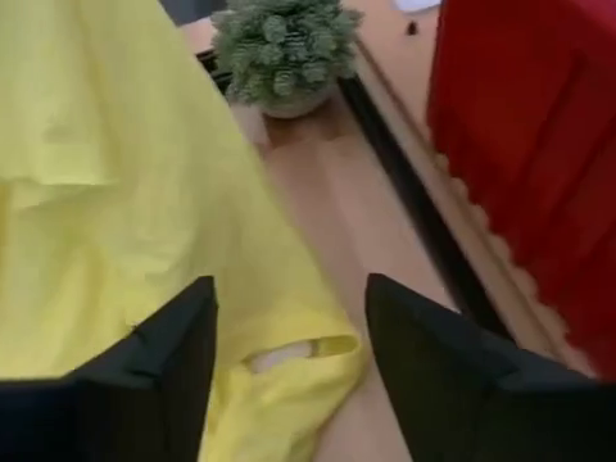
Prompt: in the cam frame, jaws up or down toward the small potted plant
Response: up

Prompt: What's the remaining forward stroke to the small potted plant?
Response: around 306 mm

